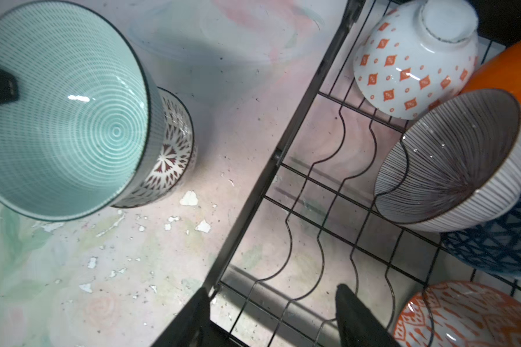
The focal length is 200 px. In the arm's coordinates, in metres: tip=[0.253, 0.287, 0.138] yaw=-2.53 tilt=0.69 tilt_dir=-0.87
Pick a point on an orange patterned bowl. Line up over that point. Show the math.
Orange patterned bowl: at (470, 315)
Going straight down, the gripper lands at: (276, 258)
Offset right in the picture ≈ 0.168 m
Offset up in the picture ≈ -0.039 m
Picture right, in the arm's axes = (cos(yaw), sin(yaw)) = (cos(-2.53), sin(-2.53)) = (-0.819, -0.574)
Picture up, in the arm's axes = (-sin(yaw), cos(yaw)) = (0.574, -0.819)
Move = offset right × picture right + offset up × picture up = 0.168 × (-0.819, -0.574) + (-0.039) × (0.574, -0.819) = (-0.160, -0.064) m
New position = tip + move = (0.253, 0.287) + (-0.160, -0.064) = (0.093, 0.223) m
Distance to move = √((-0.160)² + (-0.064)²) = 0.172 m
Lined up to begin with (within 0.02 m)? 0.172 ≥ 0.02, so no
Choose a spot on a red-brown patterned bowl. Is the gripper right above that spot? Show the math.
Red-brown patterned bowl: at (169, 157)
Going straight down, the gripper lands at: (276, 258)
Offset right in the picture ≈ -0.088 m
Offset up in the picture ≈ 0.086 m
Picture right, in the arm's axes = (cos(yaw), sin(yaw)) = (cos(-2.53), sin(-2.53)) = (-0.819, -0.574)
Picture up, in the arm's axes = (-sin(yaw), cos(yaw)) = (0.574, -0.819)
Move = offset right × picture right + offset up × picture up = -0.088 × (-0.819, -0.574) + 0.086 × (0.574, -0.819) = (0.121, -0.020) m
New position = tip + move = (0.253, 0.287) + (0.121, -0.020) = (0.374, 0.267) m
Distance to move = √(0.121² + (-0.020)²) = 0.123 m
Lined up (within 0.02 m)? 0.123 ≥ 0.02, so no
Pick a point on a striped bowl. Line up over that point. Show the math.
Striped bowl: at (452, 157)
Going straight down, the gripper lands at: (276, 258)
Offset right in the picture ≈ 0.165 m
Offset up in the picture ≈ 0.088 m
Picture right, in the arm's axes = (cos(yaw), sin(yaw)) = (cos(-2.53), sin(-2.53)) = (-0.819, -0.574)
Picture up, in the arm's axes = (-sin(yaw), cos(yaw)) = (0.574, -0.819)
Move = offset right × picture right + offset up × picture up = 0.165 × (-0.819, -0.574) + 0.088 × (0.574, -0.819) = (-0.085, -0.167) m
New position = tip + move = (0.253, 0.287) + (-0.085, -0.167) = (0.168, 0.120) m
Distance to move = √((-0.085)² + (-0.167)²) = 0.187 m
Lined up to begin with (within 0.02 m)? 0.187 ≥ 0.02, so no
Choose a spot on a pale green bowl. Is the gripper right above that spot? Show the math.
Pale green bowl: at (67, 121)
Going straight down, the gripper lands at: (276, 258)
Offset right in the picture ≈ -0.153 m
Offset up in the picture ≈ 0.105 m
Picture right, in the arm's axes = (cos(yaw), sin(yaw)) = (cos(-2.53), sin(-2.53)) = (-0.819, -0.574)
Picture up, in the arm's axes = (-sin(yaw), cos(yaw)) = (0.574, -0.819)
Move = offset right × picture right + offset up × picture up = -0.153 × (-0.819, -0.574) + 0.105 × (0.574, -0.819) = (0.186, 0.002) m
New position = tip + move = (0.253, 0.287) + (0.186, 0.002) = (0.439, 0.289) m
Distance to move = √(0.186² + 0.002²) = 0.186 m
Lined up (within 0.02 m)? 0.186 ≥ 0.02, so no
